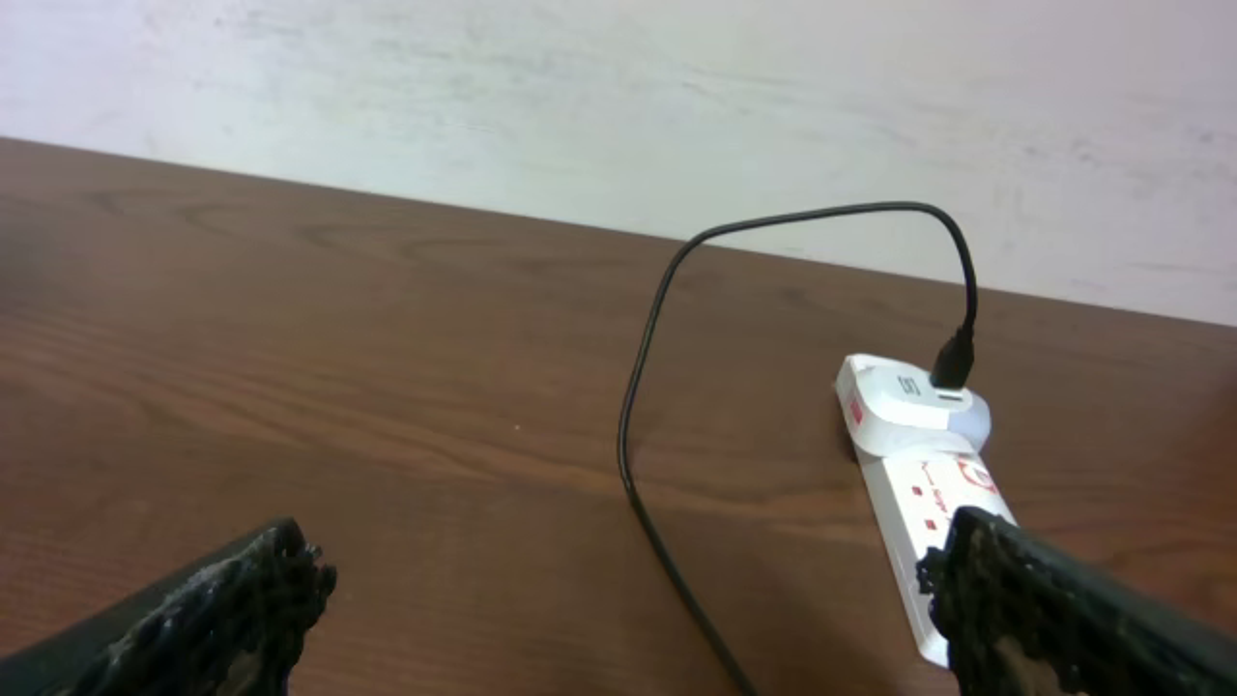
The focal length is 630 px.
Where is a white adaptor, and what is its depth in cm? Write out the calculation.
Position in the image: (917, 424)
Edges: (878, 517), (992, 481)
Size in pixels = √((992 − 878)² + (517 − 481)²) = 120 px
Actual size ≈ 6.3 cm
Depth = focal length × actual size ÷ size in pixels = 630 × 6.3 ÷ 120 = 33.1 cm
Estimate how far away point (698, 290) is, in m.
0.523
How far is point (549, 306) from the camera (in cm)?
47.9
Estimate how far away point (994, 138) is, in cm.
53.1
